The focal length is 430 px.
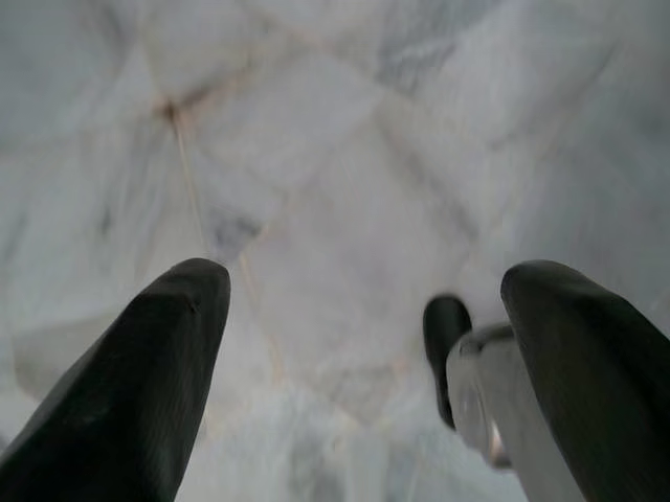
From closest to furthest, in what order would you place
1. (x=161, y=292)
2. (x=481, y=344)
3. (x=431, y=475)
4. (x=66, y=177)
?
(x=161, y=292) < (x=481, y=344) < (x=431, y=475) < (x=66, y=177)

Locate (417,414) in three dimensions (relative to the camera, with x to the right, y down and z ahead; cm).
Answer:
(11.6, 24.5, 62.0)

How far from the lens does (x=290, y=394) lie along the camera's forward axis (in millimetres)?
643

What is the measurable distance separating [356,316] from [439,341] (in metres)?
0.127

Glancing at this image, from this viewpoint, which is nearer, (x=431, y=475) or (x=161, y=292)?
(x=161, y=292)

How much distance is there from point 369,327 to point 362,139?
0.292 m

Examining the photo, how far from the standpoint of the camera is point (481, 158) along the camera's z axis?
64.1 centimetres

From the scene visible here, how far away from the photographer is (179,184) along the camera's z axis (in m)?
0.692

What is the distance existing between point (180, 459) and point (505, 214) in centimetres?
63.3

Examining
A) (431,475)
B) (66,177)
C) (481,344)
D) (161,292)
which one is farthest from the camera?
(66,177)

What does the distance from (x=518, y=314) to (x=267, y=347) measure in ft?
1.941

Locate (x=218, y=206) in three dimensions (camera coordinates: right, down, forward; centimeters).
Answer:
(-19.4, -6.9, 67.9)

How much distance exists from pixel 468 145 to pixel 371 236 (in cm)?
20.4

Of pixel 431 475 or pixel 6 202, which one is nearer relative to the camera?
pixel 431 475

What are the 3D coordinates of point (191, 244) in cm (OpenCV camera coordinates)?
(-24.0, -0.8, 68.3)

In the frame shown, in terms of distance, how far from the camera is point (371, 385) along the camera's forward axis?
630mm

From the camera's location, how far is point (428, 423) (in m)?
0.617

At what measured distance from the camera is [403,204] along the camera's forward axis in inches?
25.48

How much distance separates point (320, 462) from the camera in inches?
24.78

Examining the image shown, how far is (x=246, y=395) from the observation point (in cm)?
64.9

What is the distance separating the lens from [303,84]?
0.675 metres

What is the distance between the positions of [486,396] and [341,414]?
1.290 ft

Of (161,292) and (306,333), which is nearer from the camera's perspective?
(161,292)
